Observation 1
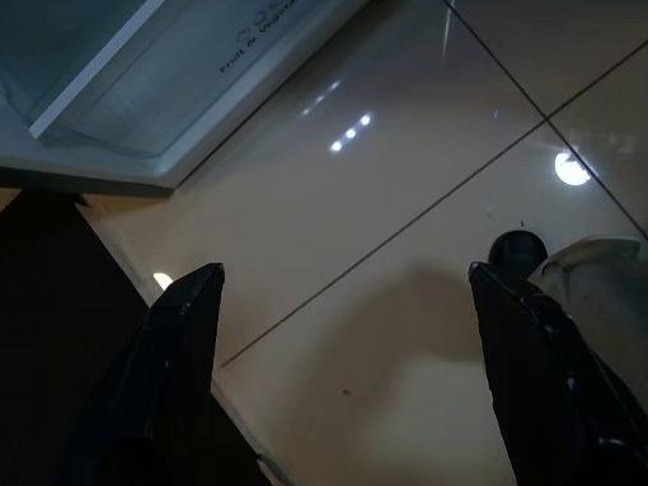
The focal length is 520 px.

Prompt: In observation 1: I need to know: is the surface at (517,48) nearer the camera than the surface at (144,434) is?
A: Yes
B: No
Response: B: No

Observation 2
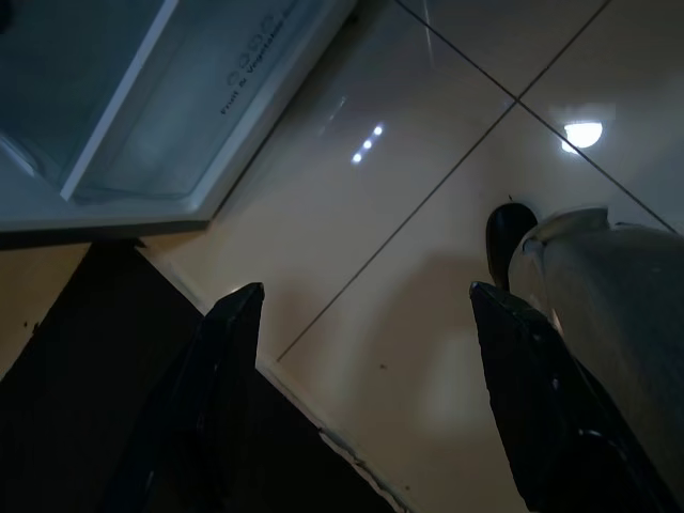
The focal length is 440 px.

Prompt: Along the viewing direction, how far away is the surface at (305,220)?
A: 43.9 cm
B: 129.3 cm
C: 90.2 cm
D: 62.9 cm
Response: D: 62.9 cm

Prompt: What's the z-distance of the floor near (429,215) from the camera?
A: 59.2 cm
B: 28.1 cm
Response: A: 59.2 cm

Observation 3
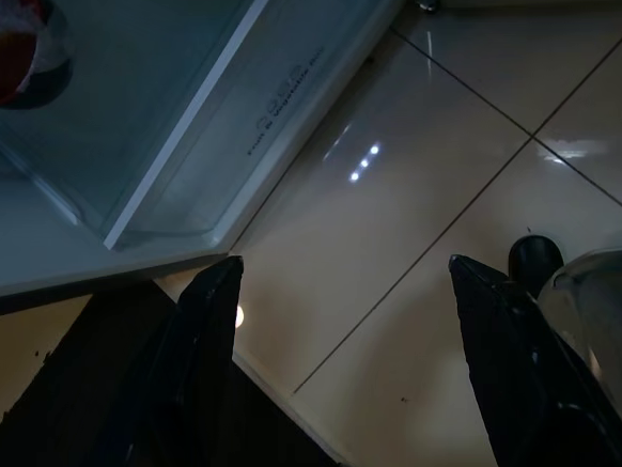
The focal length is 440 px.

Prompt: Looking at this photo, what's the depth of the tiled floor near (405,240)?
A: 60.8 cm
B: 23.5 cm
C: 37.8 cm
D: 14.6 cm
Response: A: 60.8 cm

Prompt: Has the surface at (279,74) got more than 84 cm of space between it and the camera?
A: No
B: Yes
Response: A: No

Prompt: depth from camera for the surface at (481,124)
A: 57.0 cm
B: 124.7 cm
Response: A: 57.0 cm

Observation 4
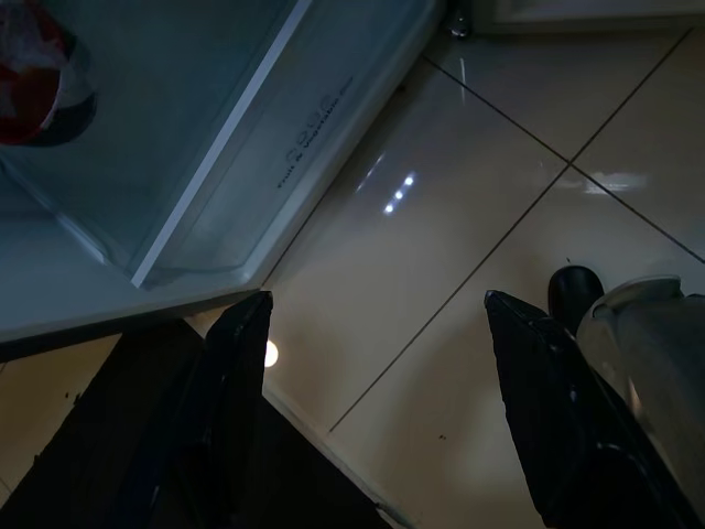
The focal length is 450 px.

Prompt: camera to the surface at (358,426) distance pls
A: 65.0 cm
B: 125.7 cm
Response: A: 65.0 cm

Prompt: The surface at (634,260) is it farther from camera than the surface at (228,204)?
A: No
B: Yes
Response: B: Yes

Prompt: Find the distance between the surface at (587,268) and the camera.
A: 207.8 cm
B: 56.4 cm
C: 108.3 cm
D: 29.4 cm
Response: B: 56.4 cm

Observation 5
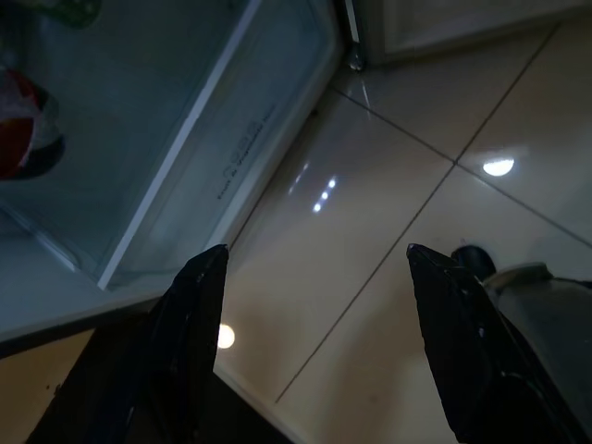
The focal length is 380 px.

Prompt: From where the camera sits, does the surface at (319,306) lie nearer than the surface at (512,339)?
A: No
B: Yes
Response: A: No

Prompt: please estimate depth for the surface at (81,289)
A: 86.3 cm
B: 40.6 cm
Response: B: 40.6 cm

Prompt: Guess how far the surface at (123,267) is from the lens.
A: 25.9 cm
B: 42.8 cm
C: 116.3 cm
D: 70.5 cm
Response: B: 42.8 cm

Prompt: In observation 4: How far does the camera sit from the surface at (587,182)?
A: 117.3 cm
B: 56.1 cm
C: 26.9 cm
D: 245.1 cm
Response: B: 56.1 cm

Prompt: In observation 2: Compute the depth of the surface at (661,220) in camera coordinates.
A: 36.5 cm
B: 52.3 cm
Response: B: 52.3 cm

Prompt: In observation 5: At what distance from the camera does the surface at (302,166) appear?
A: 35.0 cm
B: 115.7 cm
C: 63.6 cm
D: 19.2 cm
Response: C: 63.6 cm

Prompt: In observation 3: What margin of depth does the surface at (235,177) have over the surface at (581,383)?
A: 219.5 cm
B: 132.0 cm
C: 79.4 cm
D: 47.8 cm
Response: D: 47.8 cm

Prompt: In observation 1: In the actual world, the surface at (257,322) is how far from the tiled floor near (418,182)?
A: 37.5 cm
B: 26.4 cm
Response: B: 26.4 cm

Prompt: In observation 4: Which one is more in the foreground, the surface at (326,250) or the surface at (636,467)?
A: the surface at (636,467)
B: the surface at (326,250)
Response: A: the surface at (636,467)

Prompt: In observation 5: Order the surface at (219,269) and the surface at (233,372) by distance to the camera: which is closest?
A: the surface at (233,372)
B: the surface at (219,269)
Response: B: the surface at (219,269)

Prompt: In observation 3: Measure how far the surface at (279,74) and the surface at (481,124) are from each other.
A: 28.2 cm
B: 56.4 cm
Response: A: 28.2 cm

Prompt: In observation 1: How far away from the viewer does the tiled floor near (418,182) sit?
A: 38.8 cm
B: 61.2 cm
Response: B: 61.2 cm

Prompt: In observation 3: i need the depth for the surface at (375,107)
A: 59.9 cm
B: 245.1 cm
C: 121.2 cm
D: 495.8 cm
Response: A: 59.9 cm

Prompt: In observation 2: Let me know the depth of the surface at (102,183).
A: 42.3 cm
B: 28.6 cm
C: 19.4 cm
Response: A: 42.3 cm

